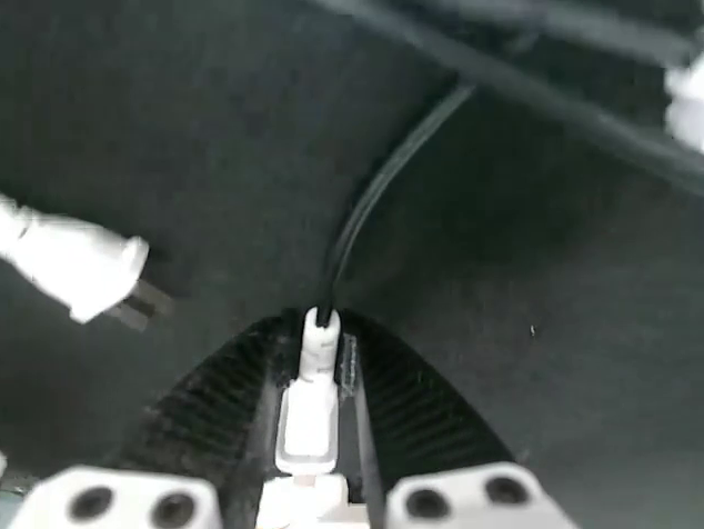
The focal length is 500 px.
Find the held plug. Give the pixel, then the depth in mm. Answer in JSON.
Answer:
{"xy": [308, 410], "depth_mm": 137}

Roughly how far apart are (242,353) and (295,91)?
0.06m

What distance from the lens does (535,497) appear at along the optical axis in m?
0.08

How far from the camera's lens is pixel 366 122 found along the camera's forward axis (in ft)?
0.34

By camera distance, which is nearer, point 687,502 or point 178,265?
point 178,265

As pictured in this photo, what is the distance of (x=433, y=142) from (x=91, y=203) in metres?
0.08

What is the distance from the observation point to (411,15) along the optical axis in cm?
8.6

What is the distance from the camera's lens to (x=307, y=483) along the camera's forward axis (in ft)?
0.79

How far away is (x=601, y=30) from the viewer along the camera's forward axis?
87 millimetres

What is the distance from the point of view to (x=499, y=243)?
0.423 feet

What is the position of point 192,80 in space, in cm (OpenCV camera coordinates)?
(-3.1, -3.6, 9.7)

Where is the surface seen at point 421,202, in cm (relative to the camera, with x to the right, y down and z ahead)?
(1.6, -1.5, 11.9)

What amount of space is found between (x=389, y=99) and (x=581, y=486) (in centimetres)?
24.2

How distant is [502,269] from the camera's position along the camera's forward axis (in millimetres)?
137

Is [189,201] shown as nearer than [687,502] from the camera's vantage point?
Yes

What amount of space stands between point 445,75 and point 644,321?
104mm

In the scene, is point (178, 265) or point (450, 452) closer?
point (450, 452)

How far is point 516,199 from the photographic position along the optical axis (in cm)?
11.8
